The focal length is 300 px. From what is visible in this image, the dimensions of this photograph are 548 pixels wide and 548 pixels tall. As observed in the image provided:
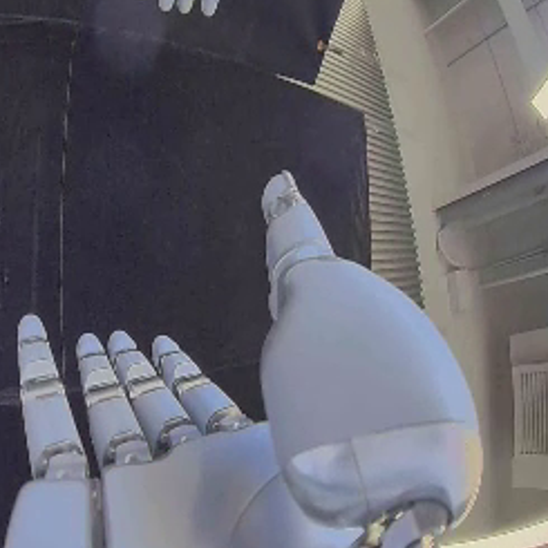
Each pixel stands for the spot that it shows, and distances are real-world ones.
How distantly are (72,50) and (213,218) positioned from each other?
1.801 feet

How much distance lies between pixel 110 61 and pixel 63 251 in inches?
16.47

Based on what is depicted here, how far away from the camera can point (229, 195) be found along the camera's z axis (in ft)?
2.775

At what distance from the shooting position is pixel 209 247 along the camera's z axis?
2.692ft

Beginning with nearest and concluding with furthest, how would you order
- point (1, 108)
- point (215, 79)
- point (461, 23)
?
point (1, 108), point (215, 79), point (461, 23)

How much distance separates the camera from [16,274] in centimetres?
56.1

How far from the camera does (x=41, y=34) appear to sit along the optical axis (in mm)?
532

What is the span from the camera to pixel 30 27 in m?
0.509

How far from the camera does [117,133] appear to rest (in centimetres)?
67.3

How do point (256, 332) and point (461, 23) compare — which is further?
point (461, 23)

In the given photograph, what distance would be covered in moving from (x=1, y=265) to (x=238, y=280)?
2.105 feet

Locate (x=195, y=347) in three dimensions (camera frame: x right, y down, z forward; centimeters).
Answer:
(-21.5, 16.6, 81.0)

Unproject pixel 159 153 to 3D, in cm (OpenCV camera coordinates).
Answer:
(-30.2, -25.6, 73.5)

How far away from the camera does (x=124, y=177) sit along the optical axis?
0.691 metres

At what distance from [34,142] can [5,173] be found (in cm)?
9.6

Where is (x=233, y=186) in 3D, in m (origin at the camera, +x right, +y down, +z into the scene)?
(-0.116, -0.203, 0.853)

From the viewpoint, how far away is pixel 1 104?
0.491 m

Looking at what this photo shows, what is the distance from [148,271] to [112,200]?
17.5 centimetres

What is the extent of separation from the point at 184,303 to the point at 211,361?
157 mm

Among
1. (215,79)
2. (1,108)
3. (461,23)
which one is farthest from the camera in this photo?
(461,23)

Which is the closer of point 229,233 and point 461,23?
point 229,233

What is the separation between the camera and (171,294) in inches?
30.35

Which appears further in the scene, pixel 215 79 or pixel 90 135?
pixel 215 79
